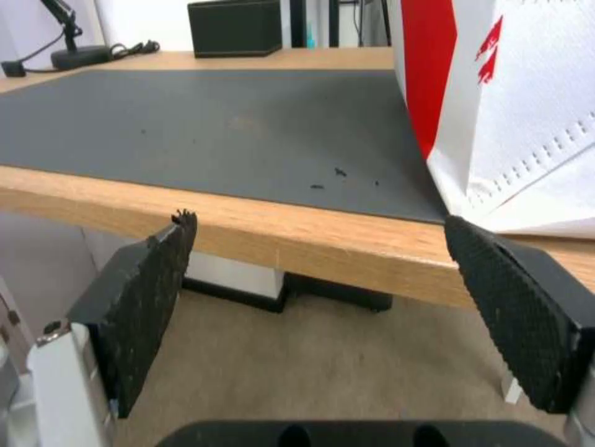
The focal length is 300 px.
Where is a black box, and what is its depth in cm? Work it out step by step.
Pixel: (228, 28)
Endpoints: (191, 29), (280, 26)
Size in pixels = √((280 - 191)² + (29 - 26)²) = 89 px
Physical size ≈ 22.8 cm
Distance from the camera = focal length · physical size / size in pixels = 300 · 22.8 / 89 = 76.9 cm
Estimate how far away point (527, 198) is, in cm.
17.9
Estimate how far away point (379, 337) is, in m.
1.249
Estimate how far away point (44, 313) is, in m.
1.191
